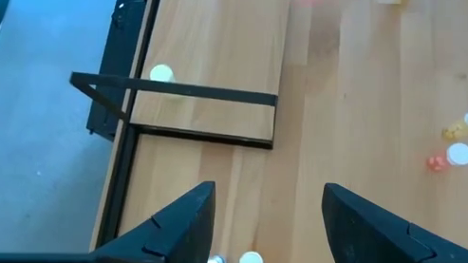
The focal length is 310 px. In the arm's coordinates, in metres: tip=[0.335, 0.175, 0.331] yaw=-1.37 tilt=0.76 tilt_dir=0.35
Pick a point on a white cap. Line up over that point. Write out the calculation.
White cap: pixel (458, 151)
Where the gripper would land: (286, 252)
Gap right in the image ≈ 0.220 m
Gap up in the image ≈ 0.111 m
Image right, in the arm's axes = (cos(yaw), sin(yaw)) = (cos(-1.37), sin(-1.37)) = (0.199, -0.980)
Image up, in the arm's axes = (-sin(yaw), cos(yaw)) = (0.980, 0.199)
Move = gap right × image right + gap up × image up = 0.220 × (0.199, -0.980) + 0.111 × (0.980, 0.199) = (0.153, -0.194) m
Goal = tip + move = (0.335, 0.175) + (0.153, -0.194) = (0.488, -0.019) m
Distance to move = √(0.153² + (-0.194)²) = 0.247 m
Lined up before the move (within 0.02 m)? 0.247 ≥ 0.02, so no
